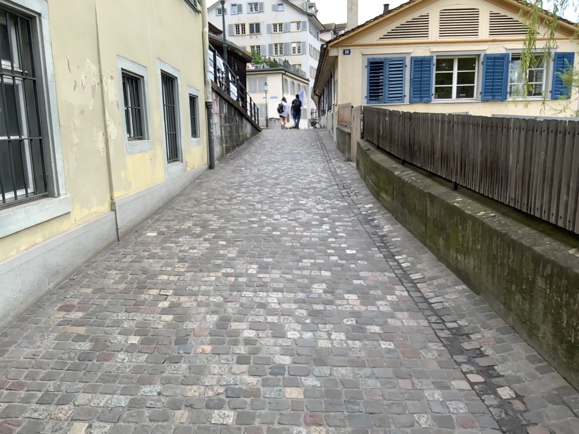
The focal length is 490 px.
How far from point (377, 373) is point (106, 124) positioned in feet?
12.2

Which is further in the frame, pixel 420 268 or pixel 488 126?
pixel 420 268

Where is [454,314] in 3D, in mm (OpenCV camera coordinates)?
(1146, 654, 3279)

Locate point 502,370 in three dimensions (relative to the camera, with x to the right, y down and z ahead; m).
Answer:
(1.17, 0.82, 2.61)

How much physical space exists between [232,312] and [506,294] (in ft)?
5.86

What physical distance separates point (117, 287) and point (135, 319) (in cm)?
61

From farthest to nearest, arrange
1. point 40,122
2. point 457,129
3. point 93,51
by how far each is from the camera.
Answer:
point 93,51 > point 457,129 > point 40,122

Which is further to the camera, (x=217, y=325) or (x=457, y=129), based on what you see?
(x=457, y=129)

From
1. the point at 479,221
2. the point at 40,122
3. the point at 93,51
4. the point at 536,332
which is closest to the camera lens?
the point at 536,332

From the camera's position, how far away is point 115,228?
4863 mm

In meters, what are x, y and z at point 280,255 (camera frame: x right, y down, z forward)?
(-0.04, 0.36, 4.53)

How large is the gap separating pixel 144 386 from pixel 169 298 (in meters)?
1.11

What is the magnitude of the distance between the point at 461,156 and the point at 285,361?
233 cm

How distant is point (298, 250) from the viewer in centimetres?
467

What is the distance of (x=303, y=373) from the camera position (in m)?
2.62

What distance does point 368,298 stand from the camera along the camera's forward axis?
360 centimetres

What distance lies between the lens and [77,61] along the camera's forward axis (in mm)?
4215

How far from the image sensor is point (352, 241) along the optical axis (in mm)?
4965

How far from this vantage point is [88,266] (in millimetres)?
4145

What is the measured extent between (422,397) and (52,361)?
77.9 inches

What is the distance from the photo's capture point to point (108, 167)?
4918 mm

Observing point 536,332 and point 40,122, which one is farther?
point 40,122

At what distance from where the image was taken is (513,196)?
126 inches
